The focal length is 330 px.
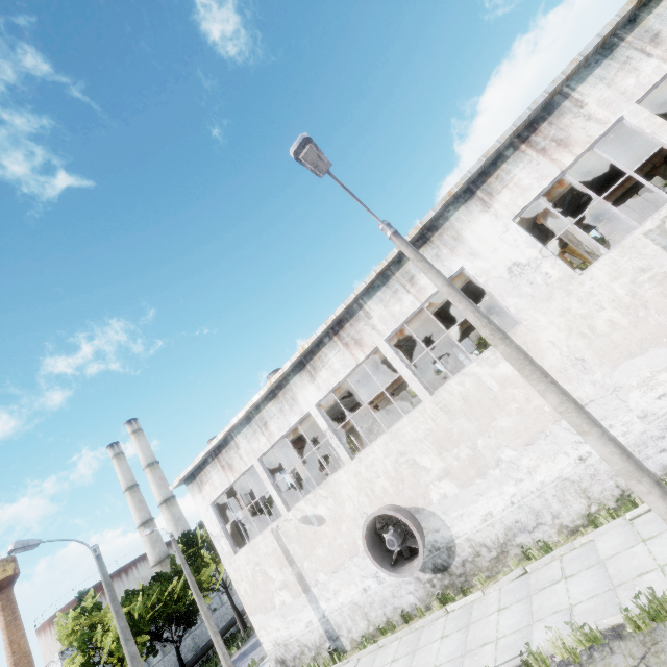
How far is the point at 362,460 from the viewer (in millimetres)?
12805

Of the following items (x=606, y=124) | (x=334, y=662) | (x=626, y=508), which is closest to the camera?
(x=626, y=508)

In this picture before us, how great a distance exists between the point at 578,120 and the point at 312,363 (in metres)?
11.9

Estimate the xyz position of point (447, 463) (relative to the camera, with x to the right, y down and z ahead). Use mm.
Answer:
(3868, 4398, 11305)

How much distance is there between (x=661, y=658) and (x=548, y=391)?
434 centimetres

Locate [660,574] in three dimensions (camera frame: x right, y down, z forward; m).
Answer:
(6.44, 4.75, 6.57)

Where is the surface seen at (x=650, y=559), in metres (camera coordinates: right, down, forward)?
(6.70, 4.77, 7.04)

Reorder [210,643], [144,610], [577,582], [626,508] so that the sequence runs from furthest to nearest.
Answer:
[210,643], [144,610], [626,508], [577,582]

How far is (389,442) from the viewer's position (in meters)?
12.3

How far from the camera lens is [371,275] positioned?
12.4 metres

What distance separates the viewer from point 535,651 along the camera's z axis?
680 centimetres

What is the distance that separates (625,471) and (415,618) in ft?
32.7

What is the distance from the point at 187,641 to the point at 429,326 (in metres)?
36.6

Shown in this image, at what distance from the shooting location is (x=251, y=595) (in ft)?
49.9

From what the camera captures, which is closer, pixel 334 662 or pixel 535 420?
pixel 535 420

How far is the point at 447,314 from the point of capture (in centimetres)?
2647

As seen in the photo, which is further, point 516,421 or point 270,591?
point 270,591

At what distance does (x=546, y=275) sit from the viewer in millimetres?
10102

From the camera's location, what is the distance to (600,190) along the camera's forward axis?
24.2m

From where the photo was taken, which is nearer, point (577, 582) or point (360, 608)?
point (577, 582)

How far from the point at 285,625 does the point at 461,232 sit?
57.2ft

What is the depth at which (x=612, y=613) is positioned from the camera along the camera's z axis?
6555 mm

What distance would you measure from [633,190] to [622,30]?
1897 cm
